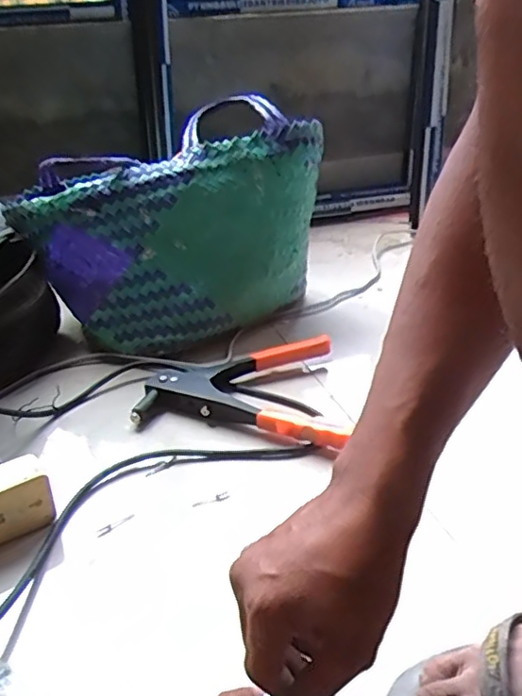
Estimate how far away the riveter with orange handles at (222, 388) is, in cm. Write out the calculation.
Edges: (144, 392), (330, 353)
Actual span ≈ 21.9 cm
Span in pixels = √((330 - 144)² + (392 - 353)²) = 190 px
Focal length ≈ 590 px
Distance = focal length × actual span / span in pixels = 590 × 21.9 / 190 = 68.0 cm
